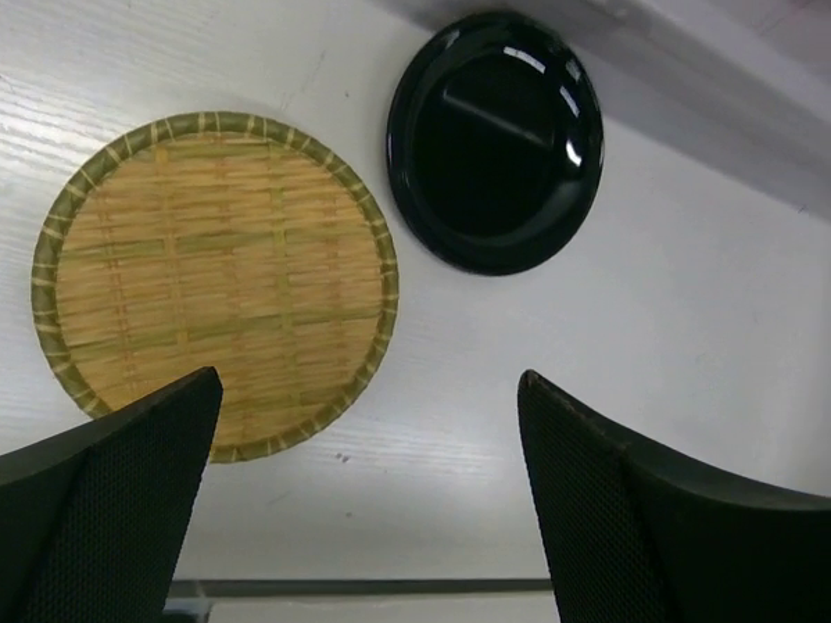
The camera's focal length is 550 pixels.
Prompt: Would the woven plate located at [215, 240] have to move rightward in the picture to reach its centre?
Response: yes

Prompt: With the camera turning rightward, would whatever is at the centre of the current view leave the shot later or earlier than the woven plate located at [215, 240]?
Response: later

